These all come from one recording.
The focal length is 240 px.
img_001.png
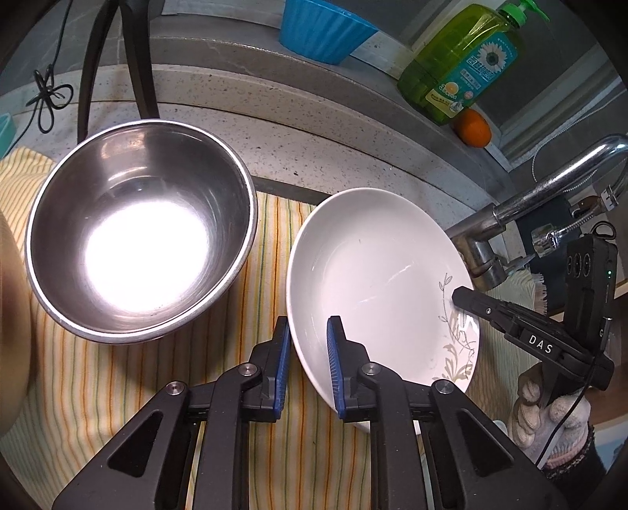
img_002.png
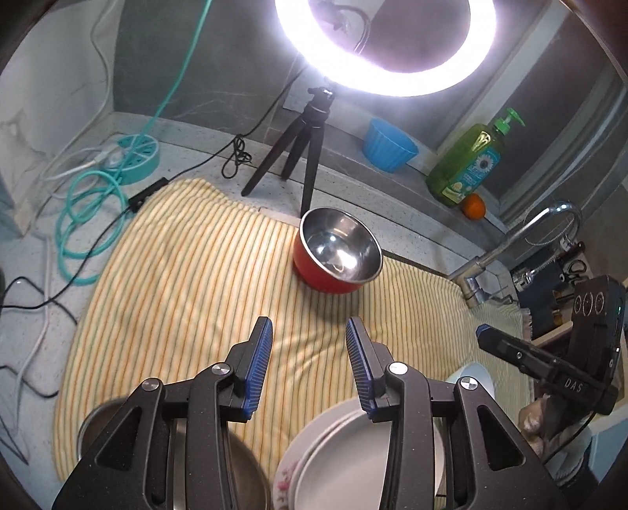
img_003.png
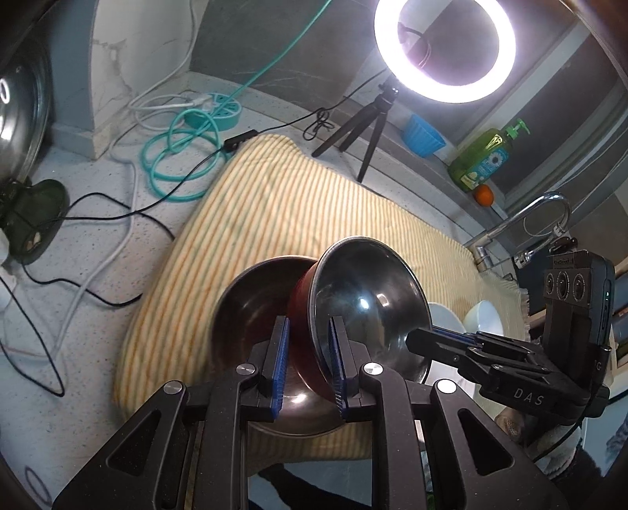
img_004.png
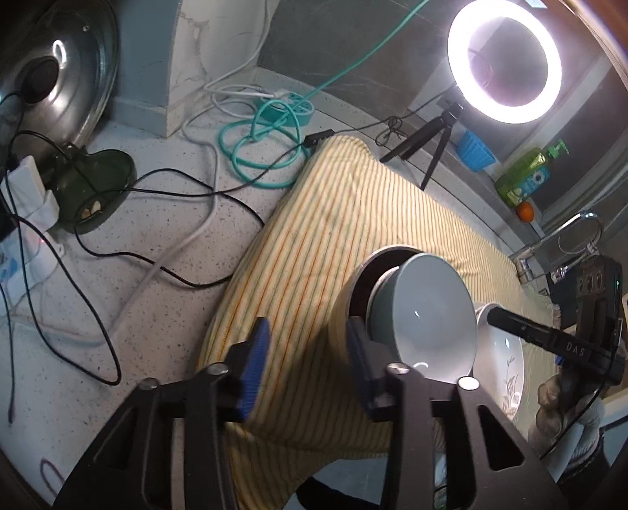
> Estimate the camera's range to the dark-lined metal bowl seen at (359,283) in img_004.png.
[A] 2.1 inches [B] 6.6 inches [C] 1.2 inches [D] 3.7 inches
B
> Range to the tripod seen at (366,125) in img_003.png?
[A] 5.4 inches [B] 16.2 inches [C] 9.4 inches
B
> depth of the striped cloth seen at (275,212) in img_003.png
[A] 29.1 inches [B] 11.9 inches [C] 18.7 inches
B
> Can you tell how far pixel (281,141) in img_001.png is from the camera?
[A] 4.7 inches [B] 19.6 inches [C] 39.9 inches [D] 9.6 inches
D
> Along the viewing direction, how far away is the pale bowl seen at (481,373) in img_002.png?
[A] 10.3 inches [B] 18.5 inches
A
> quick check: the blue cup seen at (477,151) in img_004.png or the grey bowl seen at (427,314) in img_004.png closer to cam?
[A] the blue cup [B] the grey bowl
B
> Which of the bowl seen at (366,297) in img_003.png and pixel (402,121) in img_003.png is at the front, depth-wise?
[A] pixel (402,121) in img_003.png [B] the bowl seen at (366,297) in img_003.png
B
